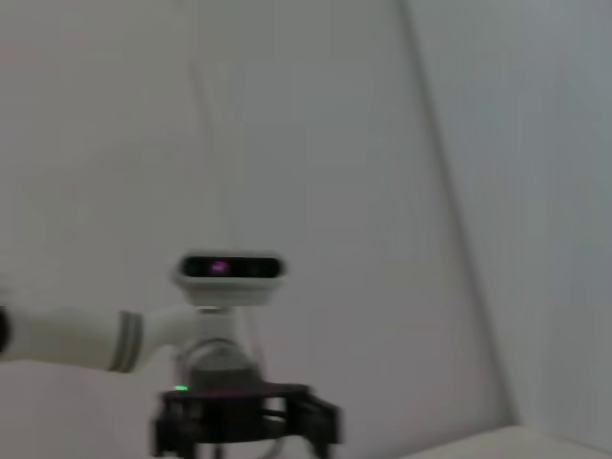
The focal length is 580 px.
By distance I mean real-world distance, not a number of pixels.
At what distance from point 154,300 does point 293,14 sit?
47.8 cm

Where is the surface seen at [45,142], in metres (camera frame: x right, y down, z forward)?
(-0.372, -0.123, 0.814)

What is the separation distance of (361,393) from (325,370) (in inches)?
2.71

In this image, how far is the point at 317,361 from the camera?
2.931 feet

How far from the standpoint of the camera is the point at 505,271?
877 millimetres

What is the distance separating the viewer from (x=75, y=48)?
82.3 cm

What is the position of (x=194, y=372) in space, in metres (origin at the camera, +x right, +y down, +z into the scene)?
(-0.096, 0.115, 0.471)

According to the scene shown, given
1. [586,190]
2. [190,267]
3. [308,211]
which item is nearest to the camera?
[190,267]

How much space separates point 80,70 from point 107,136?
3.86 inches

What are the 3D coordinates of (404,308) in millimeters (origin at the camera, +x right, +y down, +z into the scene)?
(147, 124, 929)

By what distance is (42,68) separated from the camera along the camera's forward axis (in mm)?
814

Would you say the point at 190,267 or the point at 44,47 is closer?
the point at 190,267

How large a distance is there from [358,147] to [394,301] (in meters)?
0.25

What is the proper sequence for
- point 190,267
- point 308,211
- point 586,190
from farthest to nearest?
point 308,211, point 586,190, point 190,267

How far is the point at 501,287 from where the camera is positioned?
0.89 meters

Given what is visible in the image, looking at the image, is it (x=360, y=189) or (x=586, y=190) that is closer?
(x=586, y=190)

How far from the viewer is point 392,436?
909mm

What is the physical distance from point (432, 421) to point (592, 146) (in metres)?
0.49

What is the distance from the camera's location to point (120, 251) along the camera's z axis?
83.3 cm

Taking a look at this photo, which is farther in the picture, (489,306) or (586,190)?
(489,306)

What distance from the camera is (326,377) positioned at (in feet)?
2.93

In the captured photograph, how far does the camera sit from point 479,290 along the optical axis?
955 millimetres

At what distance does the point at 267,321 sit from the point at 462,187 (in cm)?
37.8
